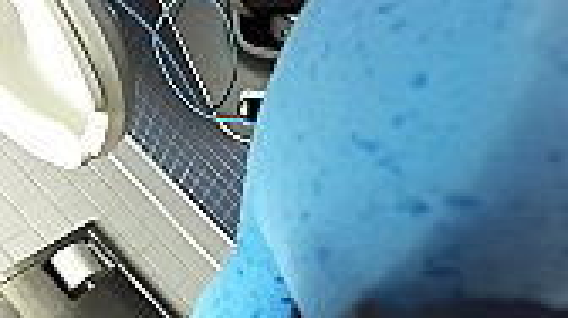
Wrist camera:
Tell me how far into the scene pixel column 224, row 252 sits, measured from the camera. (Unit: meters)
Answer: 1.067 meters
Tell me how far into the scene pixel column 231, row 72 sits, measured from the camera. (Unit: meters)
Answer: 0.452 meters
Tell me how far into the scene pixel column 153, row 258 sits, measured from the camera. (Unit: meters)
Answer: 0.991 meters
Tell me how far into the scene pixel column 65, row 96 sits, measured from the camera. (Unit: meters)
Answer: 0.665 meters
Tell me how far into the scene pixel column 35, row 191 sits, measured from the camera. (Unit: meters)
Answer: 0.964 meters
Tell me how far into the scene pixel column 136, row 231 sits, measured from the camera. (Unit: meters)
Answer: 1.021 meters
